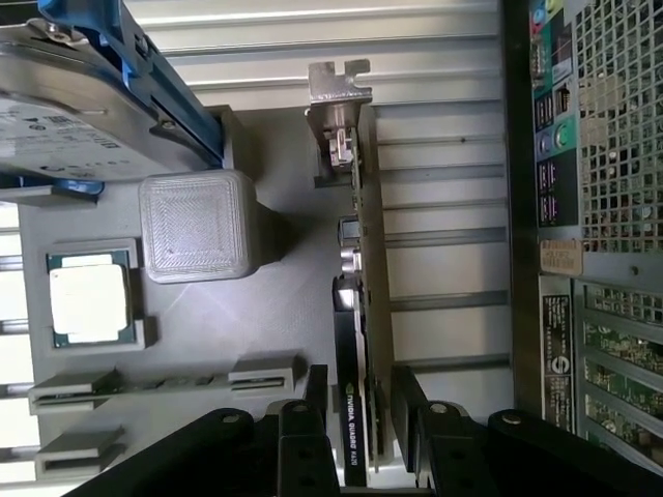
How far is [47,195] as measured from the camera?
210mm

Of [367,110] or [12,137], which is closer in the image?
[12,137]

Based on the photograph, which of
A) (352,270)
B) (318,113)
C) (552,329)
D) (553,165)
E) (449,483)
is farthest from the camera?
(552,329)

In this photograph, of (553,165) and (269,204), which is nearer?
(553,165)

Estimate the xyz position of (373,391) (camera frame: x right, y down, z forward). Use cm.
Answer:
(1.8, 5.9, 17.5)

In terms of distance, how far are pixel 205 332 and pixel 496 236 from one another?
0.608 feet

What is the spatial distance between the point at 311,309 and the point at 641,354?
0.540 ft

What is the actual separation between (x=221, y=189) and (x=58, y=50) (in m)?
0.05

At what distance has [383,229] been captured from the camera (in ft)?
0.81

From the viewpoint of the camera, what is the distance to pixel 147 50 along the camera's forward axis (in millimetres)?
122

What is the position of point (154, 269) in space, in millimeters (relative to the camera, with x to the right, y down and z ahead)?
(-46, 4, 106)

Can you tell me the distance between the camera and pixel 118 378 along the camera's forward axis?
243 mm

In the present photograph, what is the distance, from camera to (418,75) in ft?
0.81

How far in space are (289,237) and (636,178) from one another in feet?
0.55

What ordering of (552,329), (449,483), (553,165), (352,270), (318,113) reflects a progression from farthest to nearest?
(552,329) → (553,165) → (352,270) → (318,113) → (449,483)

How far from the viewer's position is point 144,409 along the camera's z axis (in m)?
0.24

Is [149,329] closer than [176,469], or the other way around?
[176,469]

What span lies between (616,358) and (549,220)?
0.08 meters

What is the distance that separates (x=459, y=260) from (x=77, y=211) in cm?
23.0

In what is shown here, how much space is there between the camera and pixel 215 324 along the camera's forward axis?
24.4cm

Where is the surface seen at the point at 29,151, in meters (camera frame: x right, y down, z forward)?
(-0.128, -0.043, 0.171)

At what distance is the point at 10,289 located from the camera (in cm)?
24.7

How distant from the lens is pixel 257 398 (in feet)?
0.79
